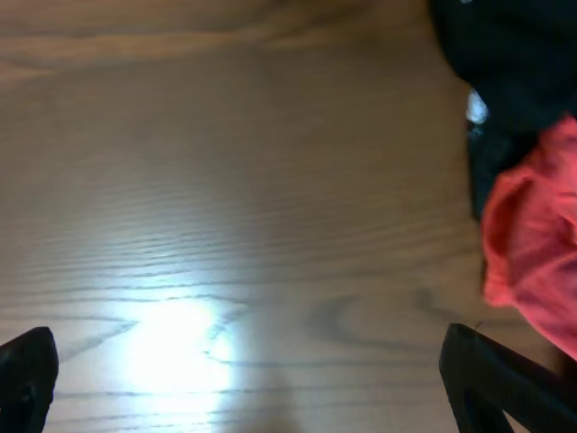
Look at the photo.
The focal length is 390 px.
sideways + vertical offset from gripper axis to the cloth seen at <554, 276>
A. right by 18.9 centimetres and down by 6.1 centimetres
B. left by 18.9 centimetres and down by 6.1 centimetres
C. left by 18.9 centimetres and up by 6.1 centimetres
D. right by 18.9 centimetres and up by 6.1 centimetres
A.
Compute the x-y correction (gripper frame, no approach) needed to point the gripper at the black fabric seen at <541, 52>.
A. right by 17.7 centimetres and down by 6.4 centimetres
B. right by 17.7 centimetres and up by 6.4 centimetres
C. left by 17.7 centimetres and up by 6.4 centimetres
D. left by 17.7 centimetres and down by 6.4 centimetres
B.
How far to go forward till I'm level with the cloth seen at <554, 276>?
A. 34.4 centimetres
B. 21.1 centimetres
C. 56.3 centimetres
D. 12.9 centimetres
D.
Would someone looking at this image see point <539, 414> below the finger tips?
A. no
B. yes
B.
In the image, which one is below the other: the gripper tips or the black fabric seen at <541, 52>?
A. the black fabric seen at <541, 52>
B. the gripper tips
B.
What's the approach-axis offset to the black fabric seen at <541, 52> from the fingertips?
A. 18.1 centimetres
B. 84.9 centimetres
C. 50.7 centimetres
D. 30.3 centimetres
A.
